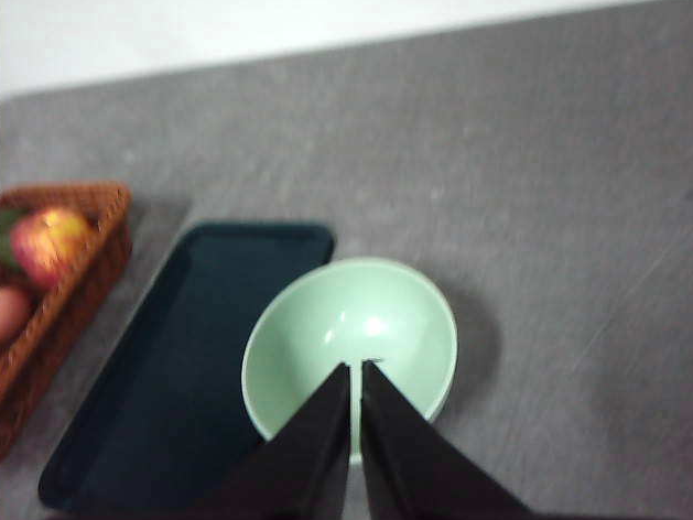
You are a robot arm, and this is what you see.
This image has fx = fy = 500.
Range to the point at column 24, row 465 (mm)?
It's about 391 millimetres away.
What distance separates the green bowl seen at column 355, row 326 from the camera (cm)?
The camera is 38.3 centimetres from the green bowl seen at column 355, row 326.
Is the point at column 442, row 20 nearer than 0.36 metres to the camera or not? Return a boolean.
False
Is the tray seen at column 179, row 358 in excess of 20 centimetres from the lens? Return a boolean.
True
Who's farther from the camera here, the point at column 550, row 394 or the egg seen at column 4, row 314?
The egg seen at column 4, row 314 is deeper.
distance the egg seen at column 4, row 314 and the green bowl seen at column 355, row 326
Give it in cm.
approx 31.6 centimetres
